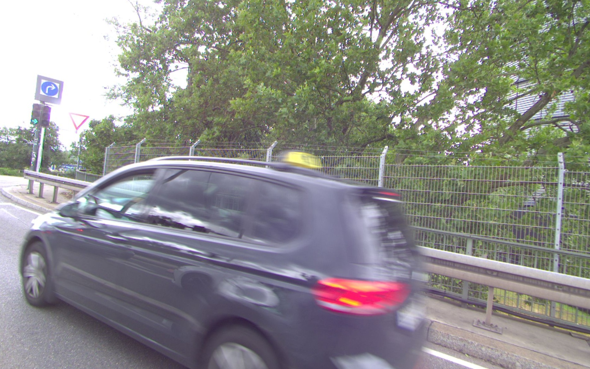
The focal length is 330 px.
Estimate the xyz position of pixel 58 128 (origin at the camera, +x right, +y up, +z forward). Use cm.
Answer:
(-3184, 730, 4544)

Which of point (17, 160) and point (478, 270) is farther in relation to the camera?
point (17, 160)

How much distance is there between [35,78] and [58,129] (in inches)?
1495

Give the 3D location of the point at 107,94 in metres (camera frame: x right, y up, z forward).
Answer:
(-11.37, 5.24, 20.37)

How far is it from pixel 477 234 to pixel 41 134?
5210cm

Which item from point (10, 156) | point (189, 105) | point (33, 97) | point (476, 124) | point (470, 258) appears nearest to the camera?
point (470, 258)

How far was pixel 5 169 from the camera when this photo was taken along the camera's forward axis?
125 feet

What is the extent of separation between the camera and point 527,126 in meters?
7.27

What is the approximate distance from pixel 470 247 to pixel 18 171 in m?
48.5

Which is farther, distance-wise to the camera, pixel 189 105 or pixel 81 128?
pixel 81 128

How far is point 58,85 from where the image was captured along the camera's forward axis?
14.3 m

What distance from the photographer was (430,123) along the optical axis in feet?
21.9

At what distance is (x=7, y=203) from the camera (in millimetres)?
10332

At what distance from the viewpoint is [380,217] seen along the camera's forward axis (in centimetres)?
175

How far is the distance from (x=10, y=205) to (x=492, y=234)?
12.5 meters

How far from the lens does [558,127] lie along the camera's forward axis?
23.2ft

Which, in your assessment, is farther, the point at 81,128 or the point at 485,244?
the point at 81,128

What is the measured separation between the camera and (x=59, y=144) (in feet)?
150

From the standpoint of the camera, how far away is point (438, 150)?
7.56m

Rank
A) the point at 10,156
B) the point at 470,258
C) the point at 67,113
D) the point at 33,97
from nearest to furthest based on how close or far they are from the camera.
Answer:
the point at 470,258
the point at 33,97
the point at 67,113
the point at 10,156

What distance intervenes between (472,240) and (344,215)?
144 inches

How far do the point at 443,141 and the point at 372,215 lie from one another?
19.2 feet

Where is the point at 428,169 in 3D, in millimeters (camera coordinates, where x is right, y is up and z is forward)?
(2523, 270, 6141)
